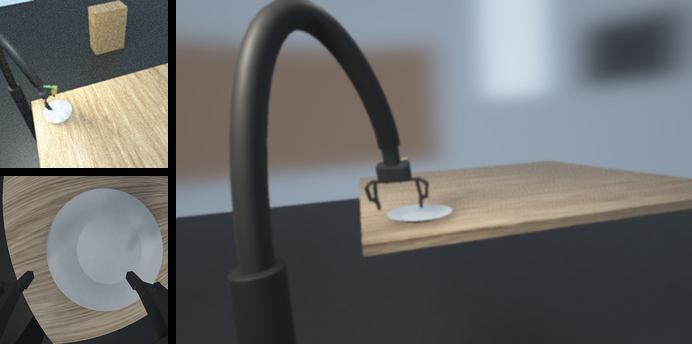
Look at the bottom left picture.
Q1. At what distance from the camera does the plate located at (103, 248) appear? Report lengths in inches.
A1. 5.4 in.

Q2. Distance between the point at (83, 202) and the plate located at (103, 248) please
Report lengths in inches.
A2. 2.8 in.

Q3. Is the point at (34, 263) at less than 3 in from the camera? Answer yes or no.
A3. No.

Q4. Depth check: which is nearer the camera, the point at (142, 212) or the point at (3, 236)?
A4. The point at (142, 212).

Q5. How far into the scene is the point at (83, 202), counting from the camera? Report lengths in inches.
A5. 4.7 in.

Q6. Could you estimate how far the point at (41, 242) is from the camera? Report lengths in inches.
A6. 5.4 in.

Q7. I'd like the distance from the camera to the point at (161, 193). Report lengths in inches.
A7. 5.5 in.

